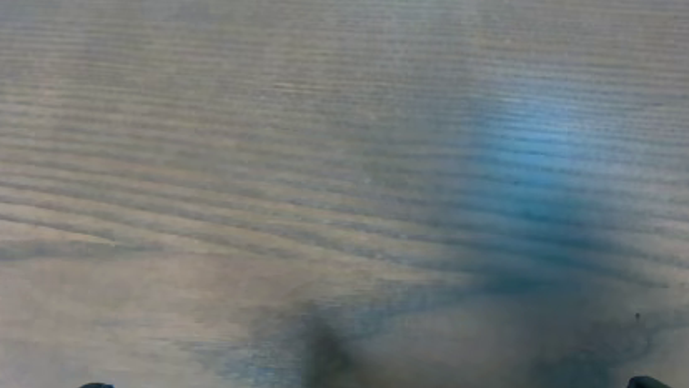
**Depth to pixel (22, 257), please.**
215 millimeters

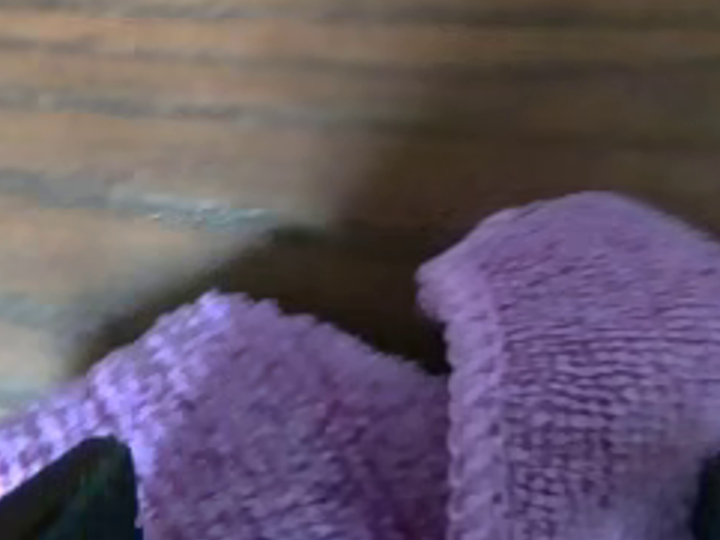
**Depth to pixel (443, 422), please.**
119 millimeters

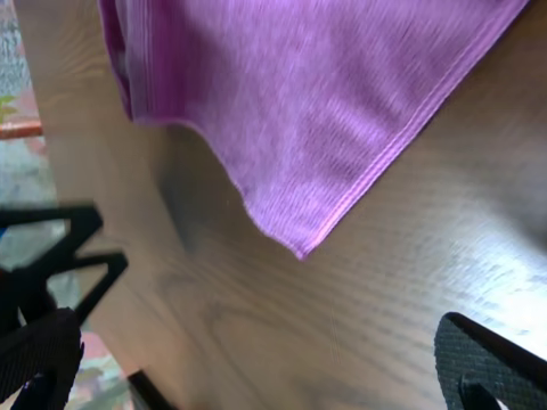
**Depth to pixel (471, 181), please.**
118 millimeters

